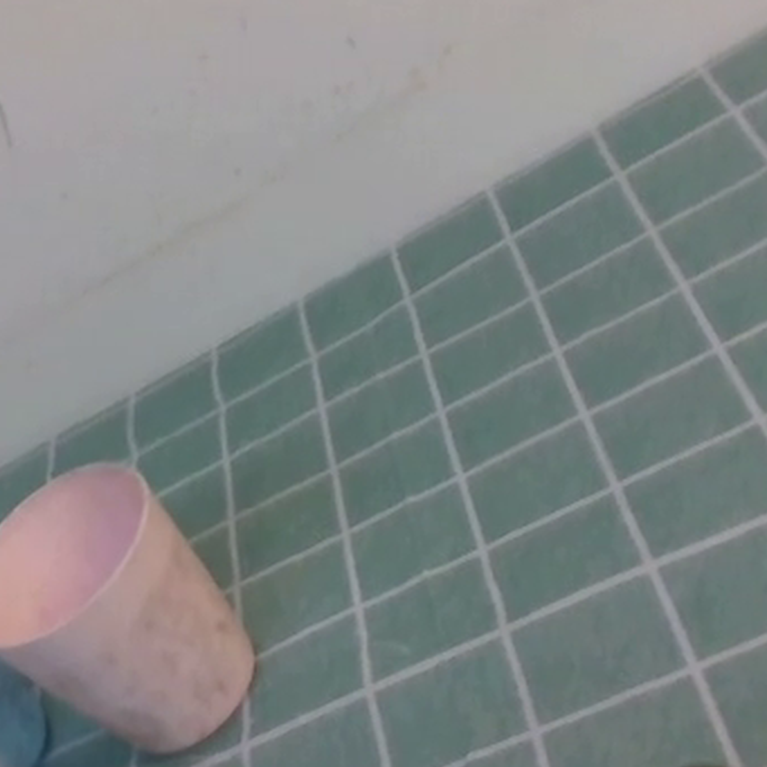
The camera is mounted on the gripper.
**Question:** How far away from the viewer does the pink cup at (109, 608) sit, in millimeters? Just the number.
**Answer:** 410

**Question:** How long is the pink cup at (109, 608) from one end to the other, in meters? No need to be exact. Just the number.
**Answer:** 0.10

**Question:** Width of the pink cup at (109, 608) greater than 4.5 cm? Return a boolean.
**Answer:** true

